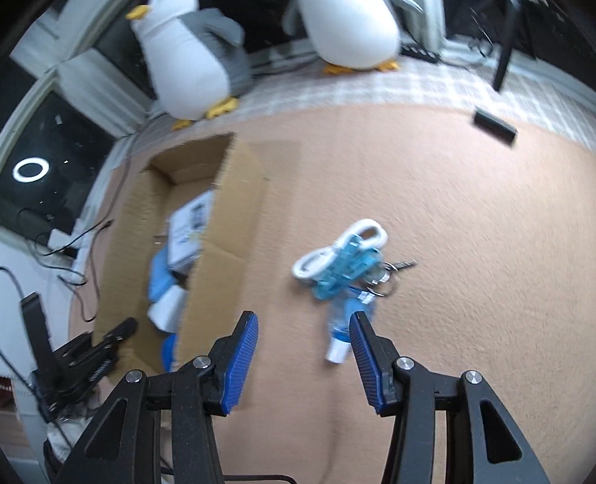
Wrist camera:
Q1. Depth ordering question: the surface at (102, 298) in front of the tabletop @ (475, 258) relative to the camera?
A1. nope

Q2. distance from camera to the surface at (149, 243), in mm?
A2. 273

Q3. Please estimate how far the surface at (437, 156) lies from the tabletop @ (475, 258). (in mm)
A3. 101

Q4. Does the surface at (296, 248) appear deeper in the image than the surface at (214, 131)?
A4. nope

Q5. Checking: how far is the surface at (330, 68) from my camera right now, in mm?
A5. 278

